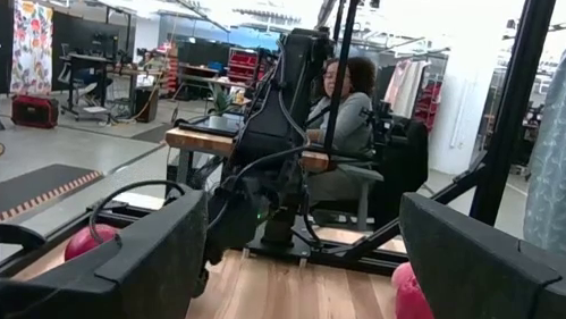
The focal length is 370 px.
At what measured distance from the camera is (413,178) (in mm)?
1780

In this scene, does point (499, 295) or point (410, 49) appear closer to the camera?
point (499, 295)

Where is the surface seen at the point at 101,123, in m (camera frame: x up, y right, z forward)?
(0.518, -2.585, 5.162)

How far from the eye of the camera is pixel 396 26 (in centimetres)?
515.5

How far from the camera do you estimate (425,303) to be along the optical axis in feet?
1.68

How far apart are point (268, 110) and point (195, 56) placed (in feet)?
17.44

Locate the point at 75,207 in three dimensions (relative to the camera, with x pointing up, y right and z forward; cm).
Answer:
(-34.0, -148.7, 260.9)

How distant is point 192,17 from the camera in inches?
211.02

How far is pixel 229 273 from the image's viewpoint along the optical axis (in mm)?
623

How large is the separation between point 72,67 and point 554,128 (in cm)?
560.1

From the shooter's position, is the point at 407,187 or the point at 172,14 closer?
the point at 407,187

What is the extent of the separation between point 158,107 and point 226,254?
212.91 inches

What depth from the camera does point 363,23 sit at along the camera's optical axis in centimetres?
517.6

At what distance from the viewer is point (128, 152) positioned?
13.324 feet

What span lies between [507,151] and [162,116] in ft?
18.11

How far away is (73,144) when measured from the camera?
13.207 feet

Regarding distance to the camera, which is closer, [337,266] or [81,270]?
[81,270]
